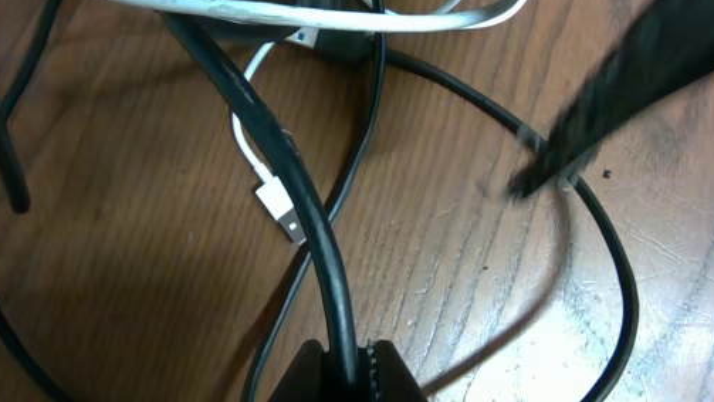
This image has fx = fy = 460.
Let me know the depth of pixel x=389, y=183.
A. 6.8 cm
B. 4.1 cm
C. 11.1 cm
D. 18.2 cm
D. 18.2 cm
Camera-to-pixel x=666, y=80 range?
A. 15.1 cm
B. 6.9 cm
B. 6.9 cm
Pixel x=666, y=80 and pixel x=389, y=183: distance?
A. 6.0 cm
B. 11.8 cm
B. 11.8 cm
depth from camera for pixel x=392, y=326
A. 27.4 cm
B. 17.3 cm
B. 17.3 cm
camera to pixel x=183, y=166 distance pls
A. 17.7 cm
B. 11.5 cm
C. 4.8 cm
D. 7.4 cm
A. 17.7 cm
